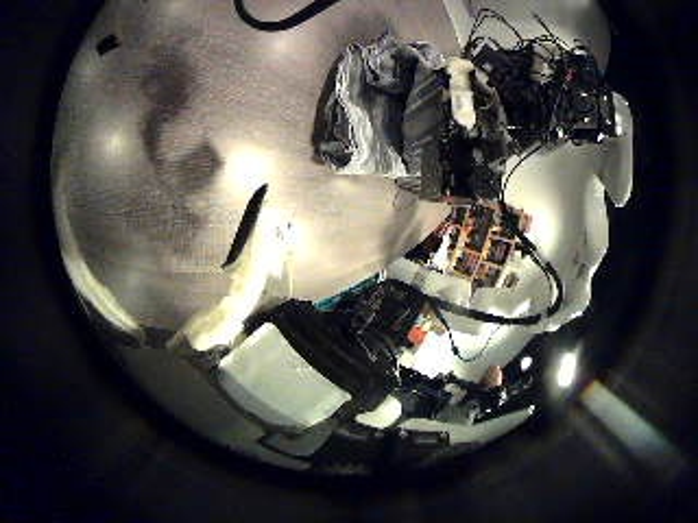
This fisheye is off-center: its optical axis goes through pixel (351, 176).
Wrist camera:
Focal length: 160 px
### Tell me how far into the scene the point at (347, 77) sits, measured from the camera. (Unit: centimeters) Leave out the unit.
18.5

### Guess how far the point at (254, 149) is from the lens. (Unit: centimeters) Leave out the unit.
14.0

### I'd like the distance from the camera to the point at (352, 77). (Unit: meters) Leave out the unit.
0.190

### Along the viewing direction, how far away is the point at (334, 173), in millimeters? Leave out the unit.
219

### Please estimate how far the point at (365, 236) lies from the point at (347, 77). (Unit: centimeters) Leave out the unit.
26.3

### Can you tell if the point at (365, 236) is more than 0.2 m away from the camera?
Yes.

